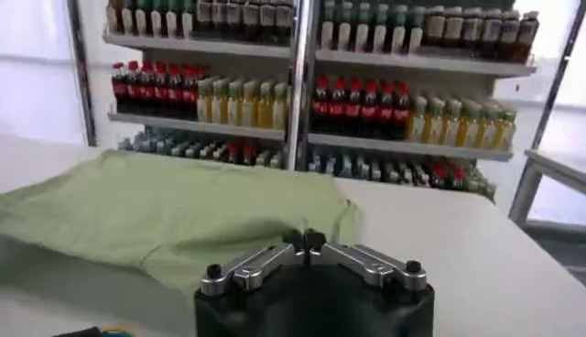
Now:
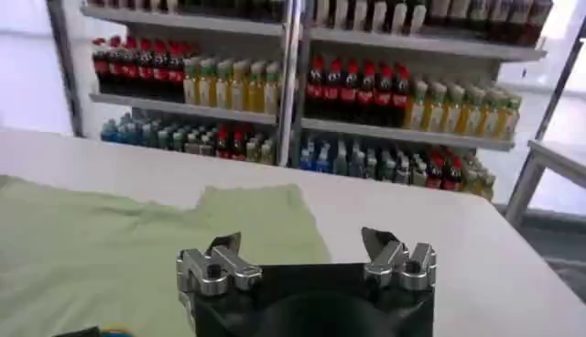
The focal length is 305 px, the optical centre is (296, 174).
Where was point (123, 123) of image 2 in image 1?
[137, 140]
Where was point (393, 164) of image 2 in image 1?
[396, 175]
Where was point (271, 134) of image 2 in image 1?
[279, 150]
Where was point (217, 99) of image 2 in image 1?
[228, 116]
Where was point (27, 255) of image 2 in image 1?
[87, 240]
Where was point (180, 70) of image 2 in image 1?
[194, 90]
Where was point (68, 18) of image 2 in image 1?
[87, 46]
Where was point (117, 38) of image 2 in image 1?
[135, 62]
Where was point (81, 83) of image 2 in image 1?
[98, 104]
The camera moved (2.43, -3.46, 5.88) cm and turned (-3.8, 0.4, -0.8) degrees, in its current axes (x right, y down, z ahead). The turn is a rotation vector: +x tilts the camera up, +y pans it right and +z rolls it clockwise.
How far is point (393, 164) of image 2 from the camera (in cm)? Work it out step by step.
Match in image 1: (396, 175)
Lens distortion: small
With the camera's turn undone = (396, 175) rotated by (3.8, -0.4, 0.8) degrees = (394, 156)
Disparity in y = 156 - 164 = -8 px, too small to triangulate
Depth by eye ≈ 133.6 cm
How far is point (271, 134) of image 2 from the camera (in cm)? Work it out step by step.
Match in image 1: (279, 150)
Lens distortion: small
With the camera's turn undone = (279, 150) rotated by (3.8, -0.4, 0.8) degrees = (277, 129)
Disparity in x = 277 - 271 = 6 px, too small to triangulate
Depth by eye ≈ 153.7 cm
